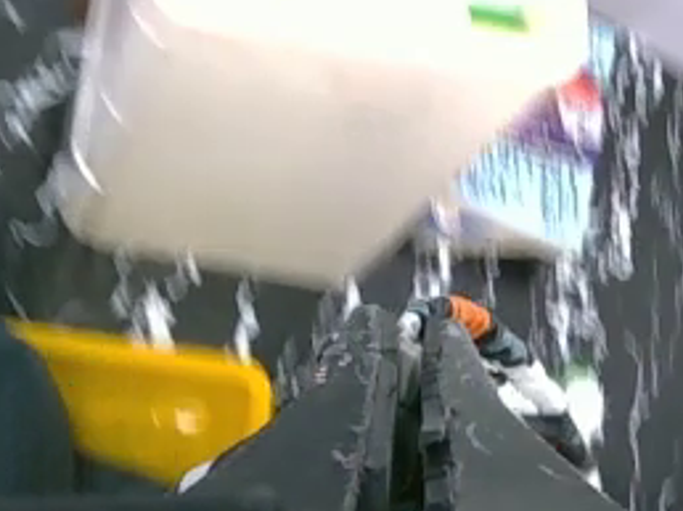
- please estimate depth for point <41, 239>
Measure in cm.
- Approximately 63.0 centimeters.
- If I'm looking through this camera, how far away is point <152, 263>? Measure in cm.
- Approximately 64.8 centimeters.
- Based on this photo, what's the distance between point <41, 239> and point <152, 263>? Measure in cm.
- Approximately 6.6 centimeters.
